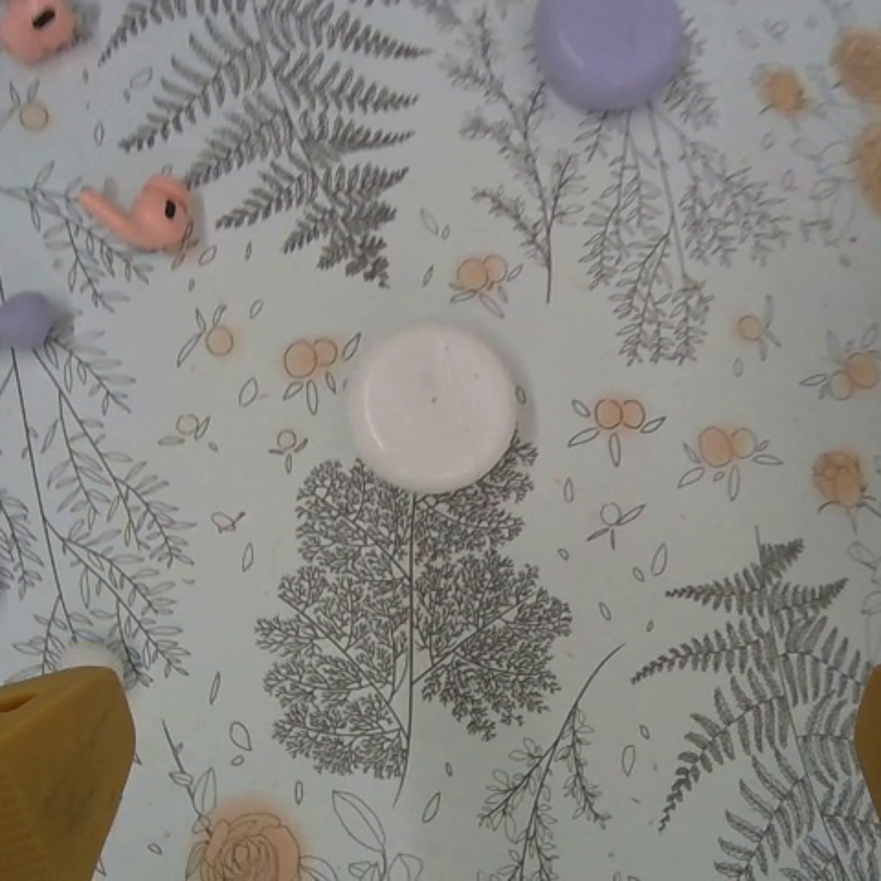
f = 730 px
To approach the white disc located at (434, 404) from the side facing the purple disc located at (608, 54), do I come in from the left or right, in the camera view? Right.
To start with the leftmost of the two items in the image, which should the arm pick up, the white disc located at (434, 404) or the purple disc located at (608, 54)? The white disc.
